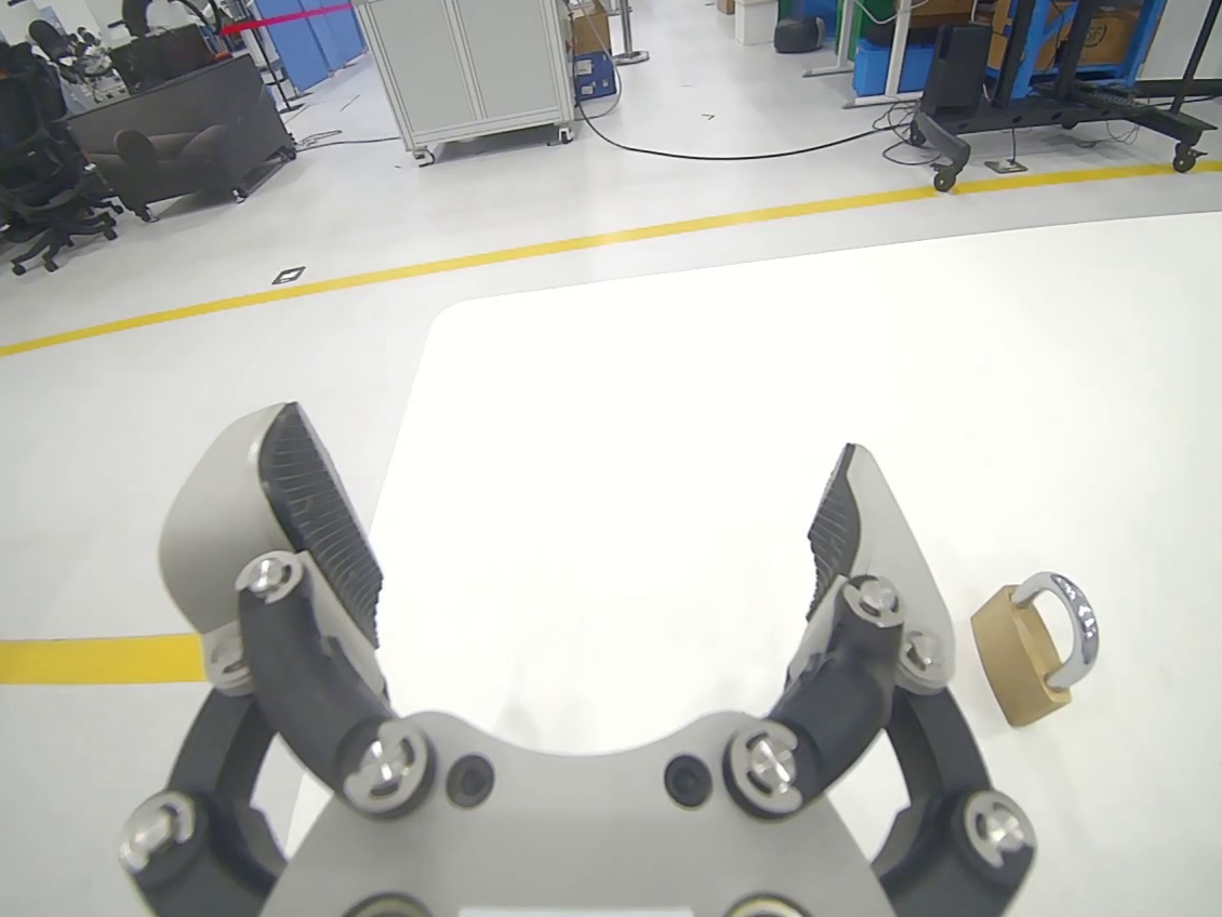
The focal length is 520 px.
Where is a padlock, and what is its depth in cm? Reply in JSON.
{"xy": [1031, 647], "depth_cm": 18.9}
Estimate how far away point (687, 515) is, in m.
0.291
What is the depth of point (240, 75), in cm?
289.8
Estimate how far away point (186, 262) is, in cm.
252.5
